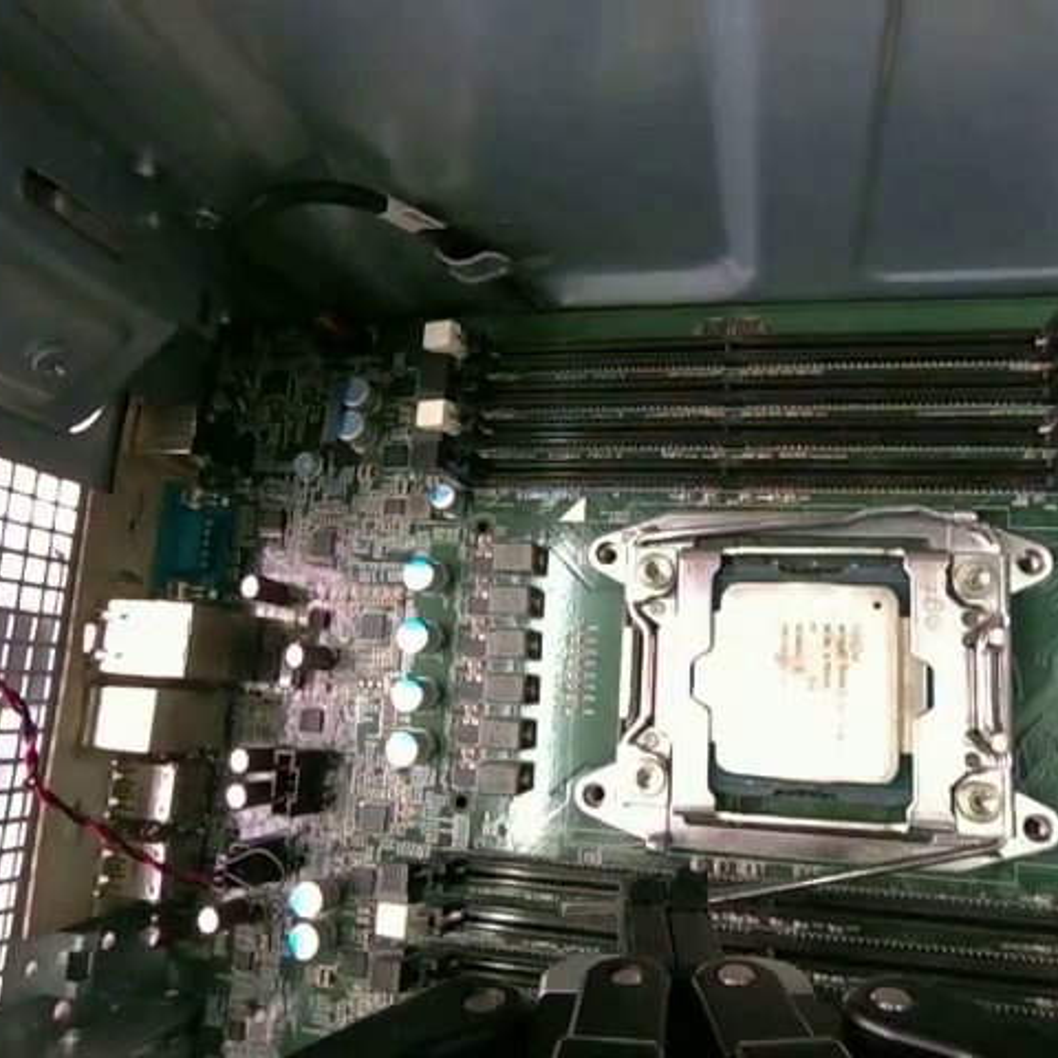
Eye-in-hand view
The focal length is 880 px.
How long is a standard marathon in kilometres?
About 42.2 km

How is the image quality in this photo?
Slightly soft, with bright glare on shiny metal.

Judging by the image, how wide do you think the dull silver square cpu at column 812, row 675 is in meters? Answer in a sentence.
The breadth of the dull silver square cpu at column 812, row 675 is about 0.043 metres.

So how far away from us is the dull silver square cpu at column 812, row 675 in this picture in meters? Answer in a sentence.
The dull silver square cpu at column 812, row 675 sits 0.187 metres from the camera.

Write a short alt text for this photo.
A black gripper reaches into an open computer case with a green motherboard inside.

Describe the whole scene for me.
The camera looks into an open metal computer case at a green circuit board. A square silver processor sits in a metal frame on the right, with rows of long dark slots above and below it. Black gripper fingers come in from the bottom edge, and a twisted red and dark wire is at the left.

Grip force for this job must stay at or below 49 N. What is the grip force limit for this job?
49 N

